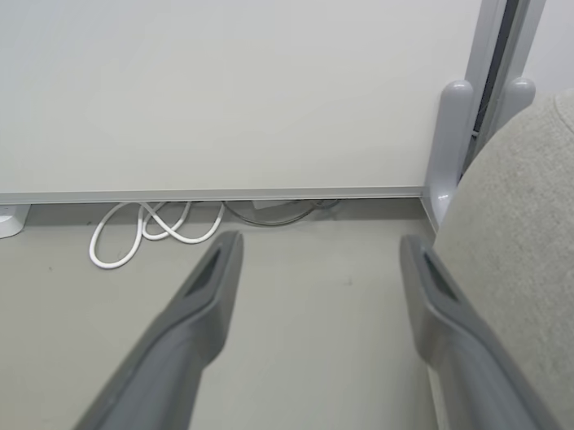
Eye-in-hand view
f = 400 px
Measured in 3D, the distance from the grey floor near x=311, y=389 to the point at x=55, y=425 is 26.8 cm.
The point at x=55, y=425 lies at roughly 42.4 cm from the camera.
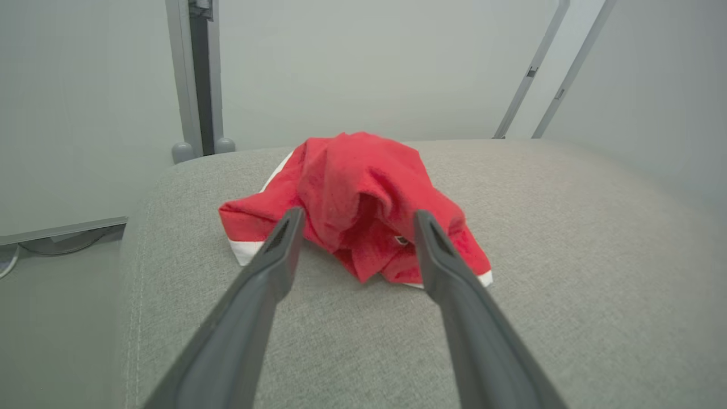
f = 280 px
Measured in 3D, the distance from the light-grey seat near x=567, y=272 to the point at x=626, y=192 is 30.5 cm.
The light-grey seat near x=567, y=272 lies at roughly 23.9 cm from the camera.
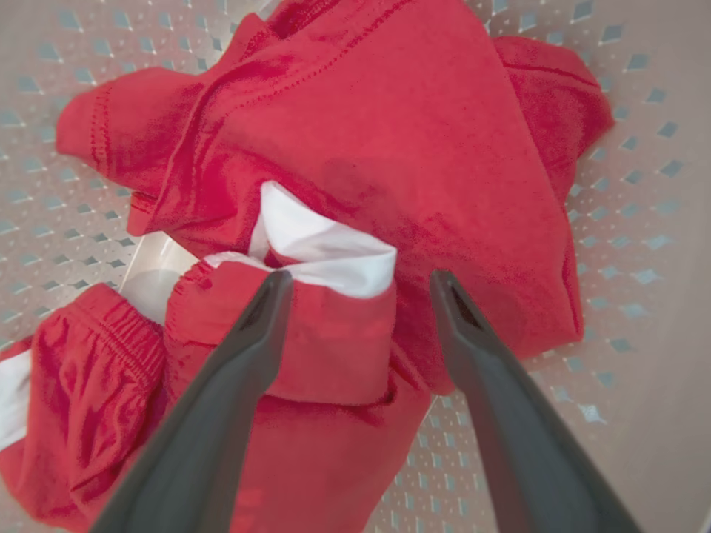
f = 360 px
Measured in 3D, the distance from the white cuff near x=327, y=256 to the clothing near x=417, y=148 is 4.7 cm.
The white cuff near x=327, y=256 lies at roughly 12.5 cm from the camera.
